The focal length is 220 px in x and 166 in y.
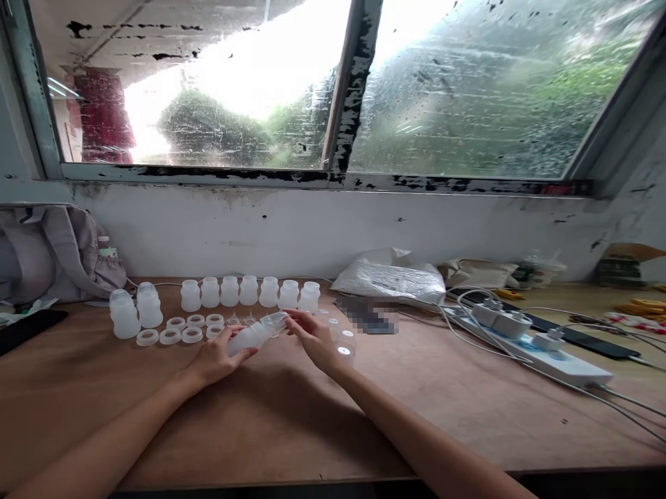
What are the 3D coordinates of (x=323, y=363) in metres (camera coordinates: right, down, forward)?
(-0.015, 0.226, 0.353)

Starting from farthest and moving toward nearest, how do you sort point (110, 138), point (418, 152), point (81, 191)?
point (110, 138)
point (418, 152)
point (81, 191)

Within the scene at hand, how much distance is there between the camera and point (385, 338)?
0.580 meters

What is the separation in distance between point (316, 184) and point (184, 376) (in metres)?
0.755

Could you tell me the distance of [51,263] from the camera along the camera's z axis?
0.327 m

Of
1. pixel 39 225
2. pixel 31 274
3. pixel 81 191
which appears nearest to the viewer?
pixel 31 274

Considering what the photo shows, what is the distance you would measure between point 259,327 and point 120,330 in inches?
11.72

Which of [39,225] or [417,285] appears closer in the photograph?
[39,225]

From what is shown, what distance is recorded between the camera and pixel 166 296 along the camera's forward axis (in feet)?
1.651

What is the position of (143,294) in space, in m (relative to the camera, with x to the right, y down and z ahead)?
(-0.378, 0.129, 0.354)

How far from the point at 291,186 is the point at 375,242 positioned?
1.300ft

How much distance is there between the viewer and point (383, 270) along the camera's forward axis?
83.1 centimetres

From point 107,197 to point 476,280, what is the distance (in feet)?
4.263

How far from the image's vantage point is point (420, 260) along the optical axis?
1.029 meters

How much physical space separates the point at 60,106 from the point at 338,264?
2951mm

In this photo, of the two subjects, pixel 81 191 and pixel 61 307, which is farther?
pixel 81 191

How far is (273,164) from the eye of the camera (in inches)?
27.34

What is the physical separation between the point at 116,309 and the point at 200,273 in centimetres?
36.9

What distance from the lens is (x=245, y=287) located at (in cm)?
55.8

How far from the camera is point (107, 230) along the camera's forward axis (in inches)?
19.17

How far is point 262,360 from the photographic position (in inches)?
15.61

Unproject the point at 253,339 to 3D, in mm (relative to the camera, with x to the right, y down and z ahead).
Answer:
(-127, 206, 360)

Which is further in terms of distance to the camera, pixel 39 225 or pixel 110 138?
pixel 110 138
